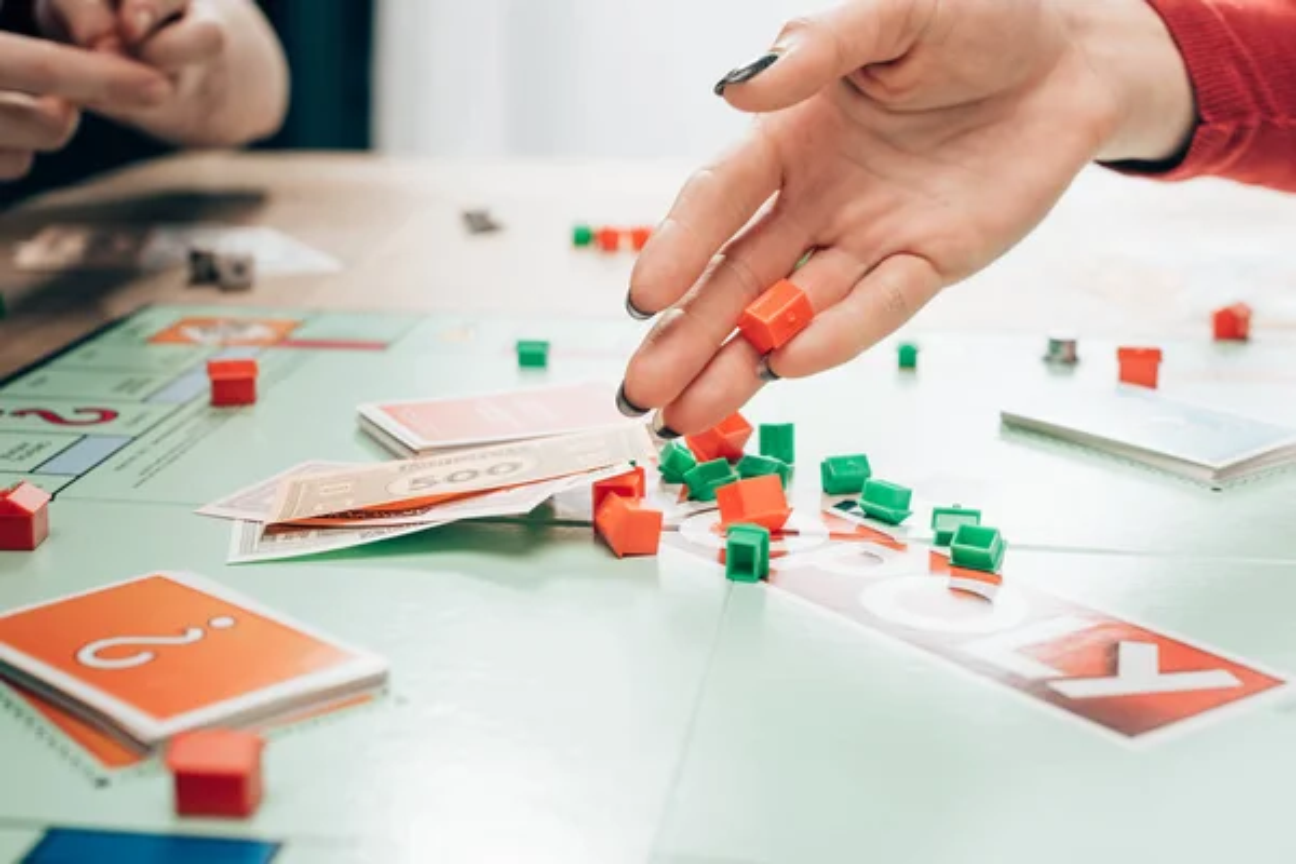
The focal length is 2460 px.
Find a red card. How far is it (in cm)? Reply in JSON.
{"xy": [495, 415], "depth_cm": 66.0}
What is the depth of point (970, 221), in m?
0.615
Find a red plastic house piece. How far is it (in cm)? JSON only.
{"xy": [217, 774], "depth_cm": 45.6}
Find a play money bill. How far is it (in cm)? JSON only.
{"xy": [456, 474], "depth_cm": 59.9}
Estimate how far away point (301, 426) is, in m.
0.666
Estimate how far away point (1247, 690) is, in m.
0.507
